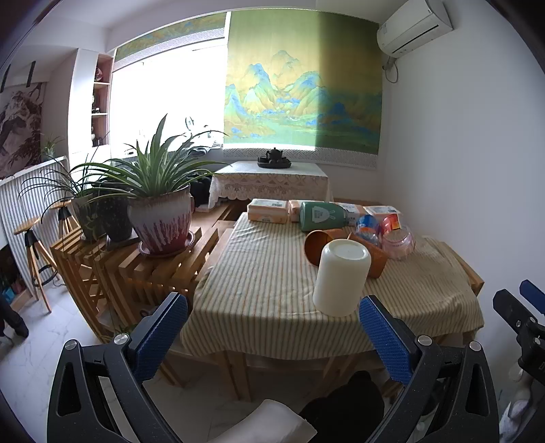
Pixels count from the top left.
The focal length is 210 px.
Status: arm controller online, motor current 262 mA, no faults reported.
Give me the depth of the spot at pixel (389,170). Use centimeters.
=> 166.2
As seen in the photo, which lies farther from the camera: the cream cup located at (340,276) or the striped table located at (266,292)?
=> striped table
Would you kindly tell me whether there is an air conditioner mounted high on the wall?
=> Yes, there is.
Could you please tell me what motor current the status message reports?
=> The reported motor current is 262 mA.
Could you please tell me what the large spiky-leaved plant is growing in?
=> The spiky-leaved plant is growing in a pot on a wooden stand to the left of the table.
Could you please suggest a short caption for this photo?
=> A robot gripper faces a table of assorted objects in a bright room.
